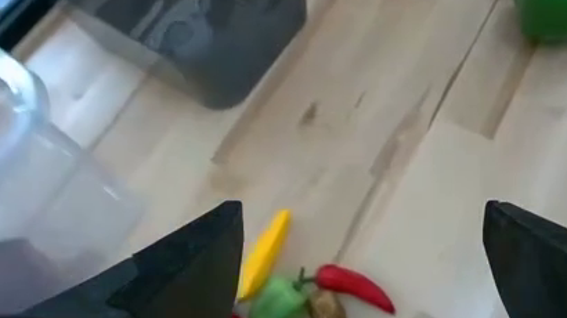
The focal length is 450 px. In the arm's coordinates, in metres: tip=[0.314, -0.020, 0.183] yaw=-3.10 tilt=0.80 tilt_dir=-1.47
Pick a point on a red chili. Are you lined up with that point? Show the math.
Red chili: at (338, 279)
Where the gripper would land if lowered vertically: (361, 303)
Offset right in the picture: about -0.014 m
Offset up in the picture: about 0.013 m
Picture right, in the arm's axes = (cos(yaw), sin(yaw)) = (cos(-3.10), sin(-3.10)) = (-0.999, -0.042)
Picture up, in the arm's axes = (-sin(yaw), cos(yaw)) = (0.042, -0.999)
Move = offset right * picture right + offset up * picture up = -0.014 * (-0.999, -0.042) + 0.013 * (0.042, -0.999) = (0.015, -0.012) m
Goal = tip + move = (0.314, -0.020) + (0.015, -0.012) = (0.329, -0.032) m
Distance to move = sqrt(0.015^2 + (-0.012)^2) = 0.019 m
Lined up (within 0.02 m)? 0.019 < 0.02, so yes
